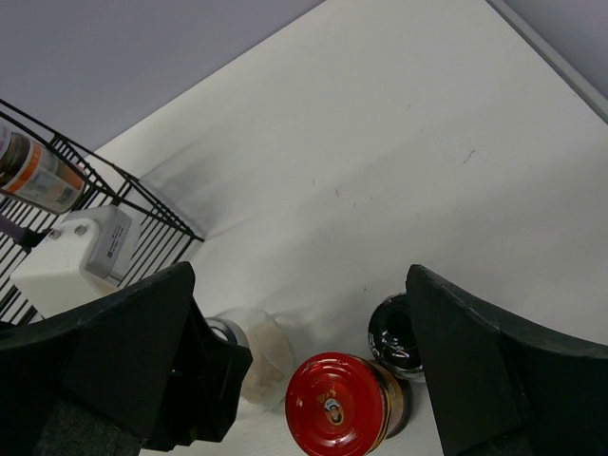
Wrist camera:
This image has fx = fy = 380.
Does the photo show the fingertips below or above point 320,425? above
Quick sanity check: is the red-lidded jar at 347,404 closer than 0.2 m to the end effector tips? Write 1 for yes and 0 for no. 1
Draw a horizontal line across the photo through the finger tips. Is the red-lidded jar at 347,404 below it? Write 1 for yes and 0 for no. 1
